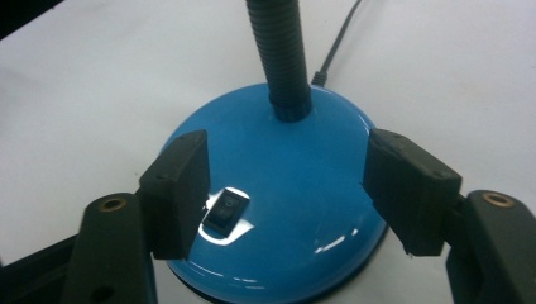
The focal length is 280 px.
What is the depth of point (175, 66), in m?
0.260
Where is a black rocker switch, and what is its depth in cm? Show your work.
Pixel: (225, 210)
Edges: (215, 230), (237, 192)
Size in the image = sqrt((237 - 215)**2 + (230 - 192)**2) = 44 px
Physical size ~ 2.1 cm
Depth = focal length * physical size / size in the image = 280 * 2.1 / 44 = 13.4 cm
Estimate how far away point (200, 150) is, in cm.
9.4
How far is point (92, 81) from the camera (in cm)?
26.9
